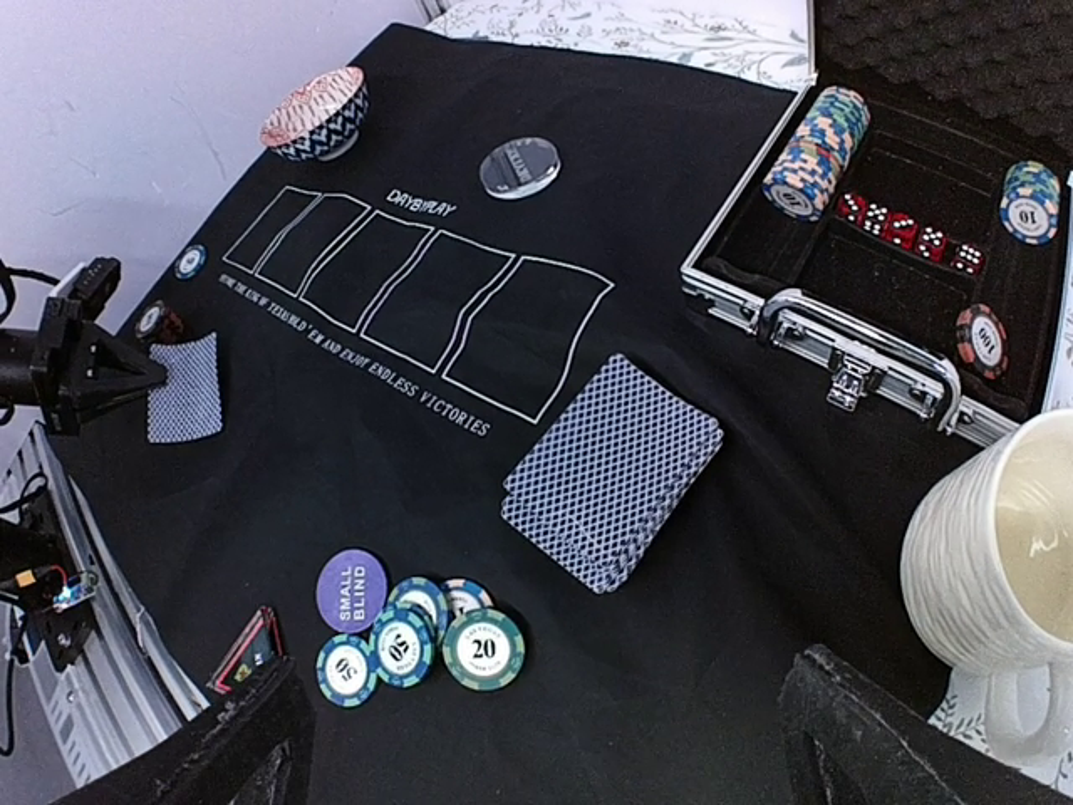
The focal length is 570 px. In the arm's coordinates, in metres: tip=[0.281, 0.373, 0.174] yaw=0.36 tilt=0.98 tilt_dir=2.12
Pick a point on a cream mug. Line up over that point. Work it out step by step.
Cream mug: pixel (990, 540)
Going straight down, the gripper lands at: (644, 687)
Error right in the image ≈ 0.129 m
Error up in the image ≈ 0.027 m
Image right, in the arm's axes = (cos(yaw), sin(yaw)) = (cos(0.36), sin(0.36)) = (0.936, 0.352)
Image up, in the arm's axes = (-sin(yaw), cos(yaw)) = (-0.352, 0.936)
Move = error right × image right + error up × image up = 0.129 × (0.936, 0.352) + 0.027 × (-0.352, 0.936) = (0.111, 0.071) m
New position = tip + move = (0.281, 0.373) + (0.111, 0.071) = (0.392, 0.444) m
Distance to move = √(0.111² + 0.071²) = 0.132 m
Lined up before the move (within 0.02 m)? 0.132 ≥ 0.02, so no
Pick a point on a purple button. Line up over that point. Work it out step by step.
Purple button: pixel (352, 586)
Going straight down, the gripper lands at: (644, 687)
Error right in the image ≈ -0.152 m
Error up in the image ≈ 0.054 m
Image right, in the arm's axes = (cos(yaw), sin(yaw)) = (cos(0.36), sin(0.36)) = (0.936, 0.352)
Image up, in the arm's axes = (-sin(yaw), cos(yaw)) = (-0.352, 0.936)
Move = error right × image right + error up × image up = -0.152 × (0.936, 0.352) + 0.054 × (-0.352, 0.936) = (-0.161, -0.003) m
New position = tip + move = (0.281, 0.373) + (-0.161, -0.003) = (0.120, 0.370) m
Distance to move = √((-0.161)² + (-0.003)²) = 0.161 m
Lined up before the move (within 0.02 m)? 0.161 ≥ 0.02, so no
